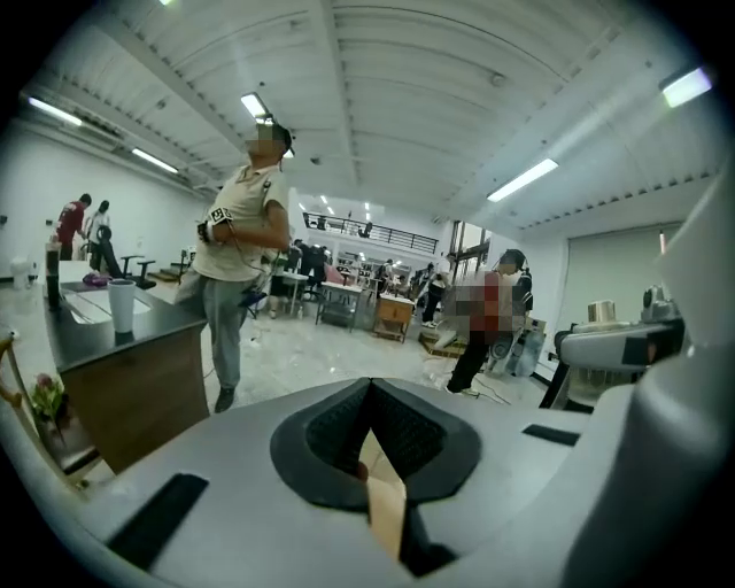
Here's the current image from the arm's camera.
**Question:** For the log: distance between the spot at pixel column 480, row 184 and the spot at pixel column 463, row 145? (Unit: feet) Leave out the unit.
**Answer:** 2.8

**Question:** For the log: distance between the spot at pixel column 221, row 224 and the spot at pixel column 275, row 345? (Unit: feet) Leave out the unit.
**Answer:** 5.2

**Question:** For the log: distance between the spot at pixel column 301, row 365 and the spot at pixel column 373, row 157? (Unit: feet) Leave out the unit.
**Answer:** 9.5

**Question:** Determine whether the spot at pixel column 409, row 169 or the spot at pixel column 301, row 365 is closer to the camera.
**Answer:** spot at pixel column 301, row 365

**Question:** closer one? the spot at pixel column 275, row 345 / the spot at pixel column 373, row 157
**Answer:** spot at pixel column 275, row 345

**Question:** Checking: how far is the spot at pixel column 463, row 145 from my camera right now? (Unit: feet) Leave out the unit.
**Answer:** 4.9

**Question:** At what distance from the camera does the spot at pixel column 221, row 224 appear? (Unit: feet) Leave out the unit.
**Answer:** 2.0

**Question:** what is distance of the spot at pixel column 480, row 184 to the camera
(Unit: feet) Leave out the unit.
**Answer:** 6.9

